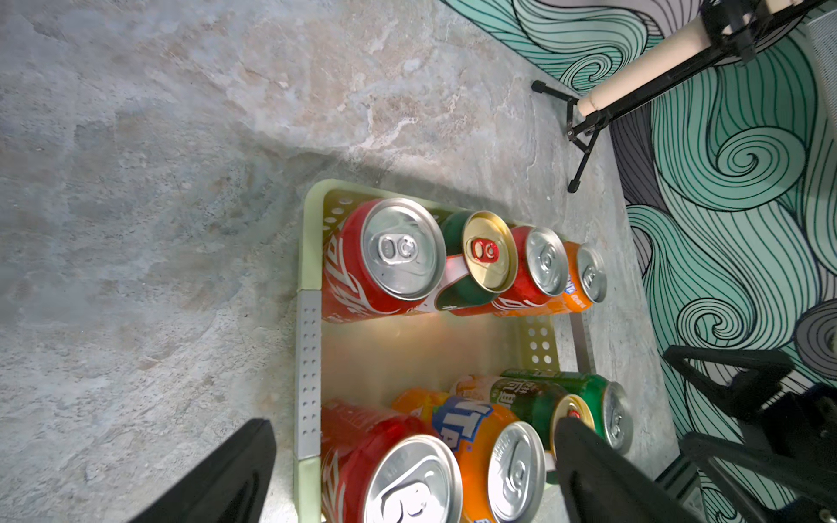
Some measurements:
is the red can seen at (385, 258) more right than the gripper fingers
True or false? False
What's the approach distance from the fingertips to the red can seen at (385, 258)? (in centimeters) 7.5 cm
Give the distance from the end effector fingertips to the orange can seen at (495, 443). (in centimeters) 9.4 cm
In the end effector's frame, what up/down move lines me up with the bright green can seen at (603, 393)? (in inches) Down: 4.3 in
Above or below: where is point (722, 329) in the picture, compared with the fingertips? Above
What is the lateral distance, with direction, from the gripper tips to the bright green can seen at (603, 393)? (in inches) Right: 6.2 in
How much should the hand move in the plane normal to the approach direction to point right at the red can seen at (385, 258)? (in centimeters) Left: 1.5 cm; up: 2.3 cm
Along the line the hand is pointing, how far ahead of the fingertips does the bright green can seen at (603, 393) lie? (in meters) 0.111 m
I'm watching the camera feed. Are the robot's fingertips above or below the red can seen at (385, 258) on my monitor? Below
